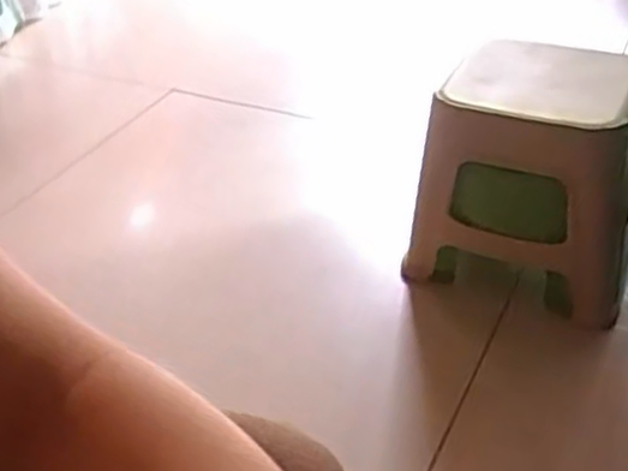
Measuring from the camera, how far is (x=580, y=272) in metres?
1.017

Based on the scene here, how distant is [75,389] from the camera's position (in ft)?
0.843

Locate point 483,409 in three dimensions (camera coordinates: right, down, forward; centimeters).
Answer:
(22.7, 23.0, 113.9)

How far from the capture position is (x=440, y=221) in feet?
3.672

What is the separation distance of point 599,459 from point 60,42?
70.29 inches

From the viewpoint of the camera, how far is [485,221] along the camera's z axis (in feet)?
3.523

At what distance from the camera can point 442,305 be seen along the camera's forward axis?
116.4cm

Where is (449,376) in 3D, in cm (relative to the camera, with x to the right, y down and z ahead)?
(18.7, 19.2, 116.5)

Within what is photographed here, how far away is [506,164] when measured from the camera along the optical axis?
1.018 meters

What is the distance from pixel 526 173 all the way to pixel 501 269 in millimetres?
146

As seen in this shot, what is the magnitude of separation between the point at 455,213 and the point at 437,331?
178 millimetres

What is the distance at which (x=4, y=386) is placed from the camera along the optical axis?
0.802 feet

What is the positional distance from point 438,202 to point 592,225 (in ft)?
0.684

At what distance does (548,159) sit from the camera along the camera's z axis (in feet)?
3.215

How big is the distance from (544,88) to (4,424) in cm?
91.9

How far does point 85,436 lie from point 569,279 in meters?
0.868

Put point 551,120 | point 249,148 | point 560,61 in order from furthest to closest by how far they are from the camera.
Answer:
1. point 249,148
2. point 560,61
3. point 551,120

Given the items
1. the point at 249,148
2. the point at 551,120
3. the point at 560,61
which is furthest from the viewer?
the point at 249,148

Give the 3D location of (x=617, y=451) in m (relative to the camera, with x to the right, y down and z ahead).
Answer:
(0.367, 0.258, 1.034)

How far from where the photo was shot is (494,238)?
108.1 cm

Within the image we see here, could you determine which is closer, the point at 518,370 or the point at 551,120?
the point at 551,120

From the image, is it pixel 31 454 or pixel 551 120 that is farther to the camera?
pixel 551 120

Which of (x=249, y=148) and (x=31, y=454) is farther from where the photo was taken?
(x=249, y=148)
